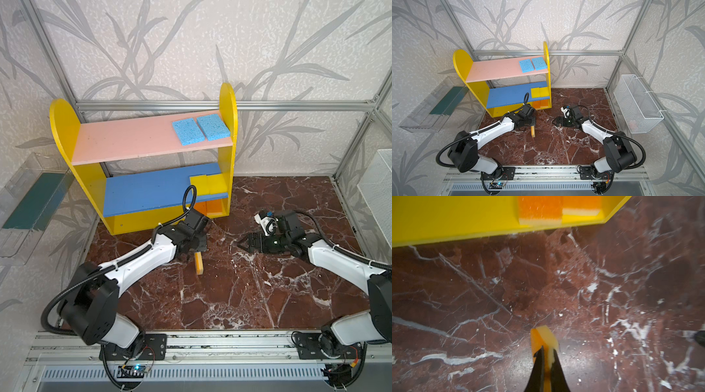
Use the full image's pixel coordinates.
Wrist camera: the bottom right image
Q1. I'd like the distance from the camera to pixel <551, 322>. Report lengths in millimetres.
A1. Somewhere near 193 millimetres.

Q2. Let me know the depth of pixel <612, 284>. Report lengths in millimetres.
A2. Somewhere near 215 millimetres.

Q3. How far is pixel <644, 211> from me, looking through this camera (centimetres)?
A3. Somewhere near 23.6 centimetres.

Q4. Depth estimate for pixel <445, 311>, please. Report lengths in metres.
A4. It's 0.169 metres away.

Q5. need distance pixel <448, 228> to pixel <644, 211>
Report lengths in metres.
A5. About 0.373 metres, straight-line.

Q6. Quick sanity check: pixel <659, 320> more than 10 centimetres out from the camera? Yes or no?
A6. Yes.

